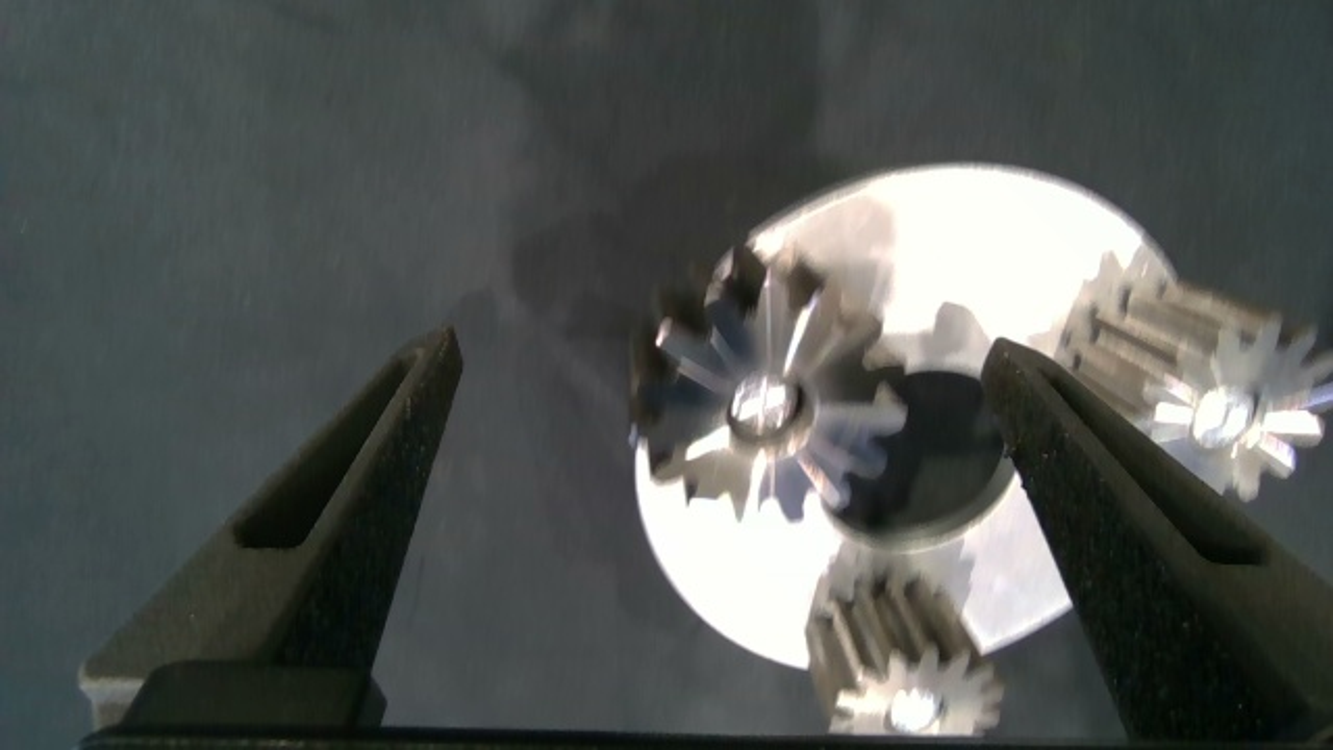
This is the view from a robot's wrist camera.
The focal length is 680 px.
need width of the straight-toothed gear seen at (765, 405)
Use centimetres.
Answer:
~4.4 centimeters
